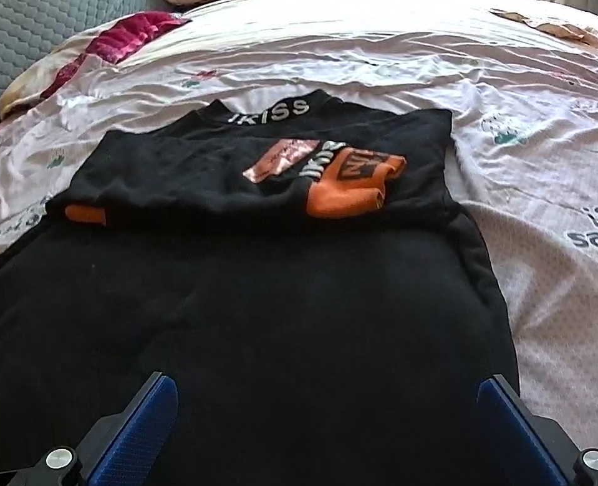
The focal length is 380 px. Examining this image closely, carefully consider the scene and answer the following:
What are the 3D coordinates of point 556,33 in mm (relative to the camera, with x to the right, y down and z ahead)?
(629, -549, 696)

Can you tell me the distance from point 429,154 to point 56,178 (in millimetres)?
450

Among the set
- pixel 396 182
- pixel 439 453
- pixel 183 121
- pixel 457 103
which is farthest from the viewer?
pixel 183 121

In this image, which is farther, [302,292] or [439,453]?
[302,292]

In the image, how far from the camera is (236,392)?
171 millimetres

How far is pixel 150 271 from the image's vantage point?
0.808 ft

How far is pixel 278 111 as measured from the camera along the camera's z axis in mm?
410

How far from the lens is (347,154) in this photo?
0.984ft

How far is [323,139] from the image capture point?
1.162 ft

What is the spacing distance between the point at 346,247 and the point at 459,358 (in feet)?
0.337

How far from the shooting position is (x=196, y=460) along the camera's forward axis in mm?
147

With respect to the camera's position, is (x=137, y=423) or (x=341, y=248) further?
(x=341, y=248)

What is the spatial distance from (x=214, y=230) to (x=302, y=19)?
35.21 inches

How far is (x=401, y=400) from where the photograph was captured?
5.99 inches

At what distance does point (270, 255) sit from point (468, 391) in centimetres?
14.4

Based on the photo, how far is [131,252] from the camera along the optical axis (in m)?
0.267

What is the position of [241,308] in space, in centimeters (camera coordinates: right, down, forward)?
(-3.3, 3.6, 21.1)

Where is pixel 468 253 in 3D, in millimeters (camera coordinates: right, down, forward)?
(100, 5, 210)

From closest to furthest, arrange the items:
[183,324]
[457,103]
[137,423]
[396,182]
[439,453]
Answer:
[137,423]
[439,453]
[183,324]
[396,182]
[457,103]

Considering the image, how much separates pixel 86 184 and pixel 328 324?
28.7 centimetres

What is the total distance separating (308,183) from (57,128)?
0.577 metres

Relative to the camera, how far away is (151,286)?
0.770 feet

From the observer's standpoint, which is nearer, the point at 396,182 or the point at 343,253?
the point at 343,253
